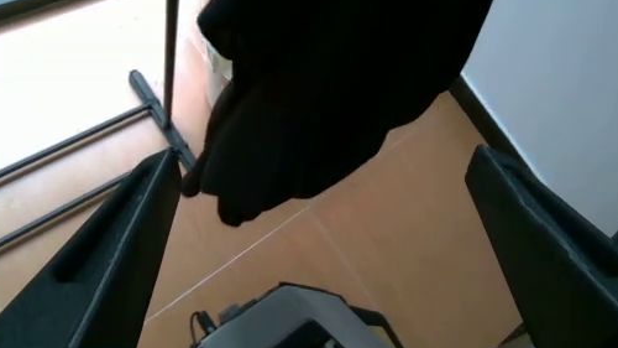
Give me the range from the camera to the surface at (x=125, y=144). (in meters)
1.133 meters
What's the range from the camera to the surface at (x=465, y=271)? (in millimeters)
1388 millimeters
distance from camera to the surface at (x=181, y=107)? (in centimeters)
121.9 centimeters
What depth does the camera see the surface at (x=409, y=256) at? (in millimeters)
1333 millimeters
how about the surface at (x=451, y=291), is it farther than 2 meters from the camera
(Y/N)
N
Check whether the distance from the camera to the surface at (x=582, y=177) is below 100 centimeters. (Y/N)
N
